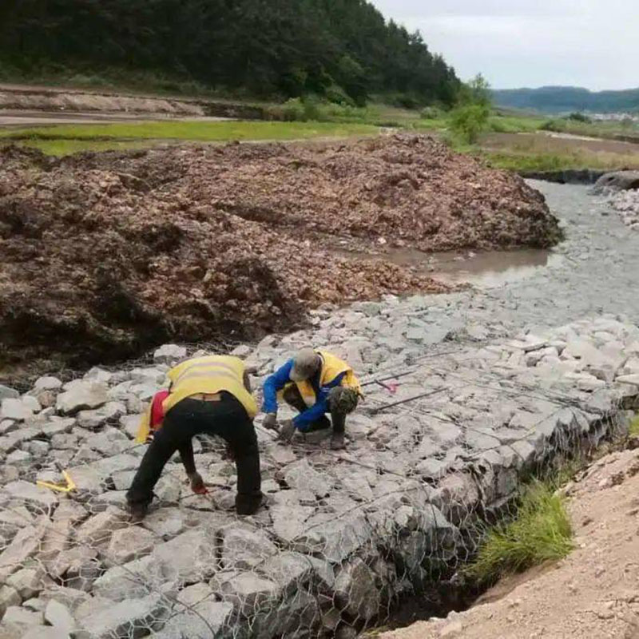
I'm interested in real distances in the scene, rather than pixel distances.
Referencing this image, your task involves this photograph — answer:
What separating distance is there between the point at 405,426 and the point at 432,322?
4.24 metres

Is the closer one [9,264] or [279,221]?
[9,264]

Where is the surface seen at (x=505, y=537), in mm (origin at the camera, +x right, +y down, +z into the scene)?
(1364, 1598, 6137)

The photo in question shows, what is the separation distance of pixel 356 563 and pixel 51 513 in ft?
7.03

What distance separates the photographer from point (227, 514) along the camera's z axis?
5.89 metres

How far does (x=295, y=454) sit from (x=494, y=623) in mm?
2530

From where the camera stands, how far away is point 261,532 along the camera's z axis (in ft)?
18.7

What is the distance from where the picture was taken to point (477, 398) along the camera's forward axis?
8438 mm

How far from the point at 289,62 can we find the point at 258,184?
51.9m

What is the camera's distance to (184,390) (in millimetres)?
5488

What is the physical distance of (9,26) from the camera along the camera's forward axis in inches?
2067

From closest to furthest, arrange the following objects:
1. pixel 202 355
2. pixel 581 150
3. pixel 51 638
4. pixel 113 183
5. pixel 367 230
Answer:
pixel 51 638
pixel 202 355
pixel 113 183
pixel 367 230
pixel 581 150

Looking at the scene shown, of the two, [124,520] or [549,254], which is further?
[549,254]

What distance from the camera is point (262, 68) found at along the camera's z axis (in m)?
67.2

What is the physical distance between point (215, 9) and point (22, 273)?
62090mm

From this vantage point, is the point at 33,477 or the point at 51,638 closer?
the point at 51,638

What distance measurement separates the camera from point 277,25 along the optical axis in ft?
236

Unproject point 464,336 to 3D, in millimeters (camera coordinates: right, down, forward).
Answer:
(1903, 225, 10969)

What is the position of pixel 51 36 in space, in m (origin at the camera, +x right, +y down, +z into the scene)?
(-17.66, -18.66, 55.06)

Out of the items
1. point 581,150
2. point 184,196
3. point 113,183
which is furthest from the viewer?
point 581,150

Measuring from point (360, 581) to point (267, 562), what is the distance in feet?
2.19

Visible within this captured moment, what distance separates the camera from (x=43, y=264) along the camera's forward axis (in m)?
10.3

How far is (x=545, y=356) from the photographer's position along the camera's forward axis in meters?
9.74
